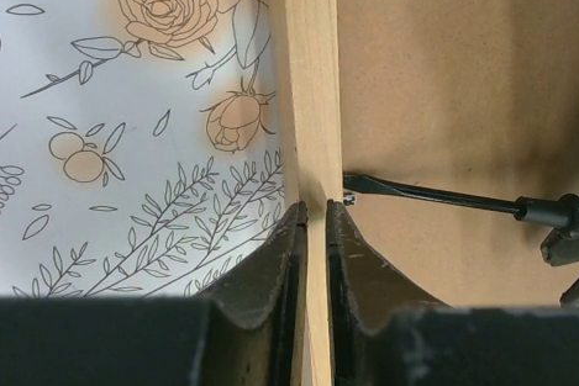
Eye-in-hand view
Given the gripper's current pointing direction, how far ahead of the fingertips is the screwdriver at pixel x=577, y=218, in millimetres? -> ~19 millimetres
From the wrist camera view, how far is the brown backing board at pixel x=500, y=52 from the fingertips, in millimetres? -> ~92 millimetres
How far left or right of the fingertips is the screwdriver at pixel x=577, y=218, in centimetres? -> right 10 centimetres
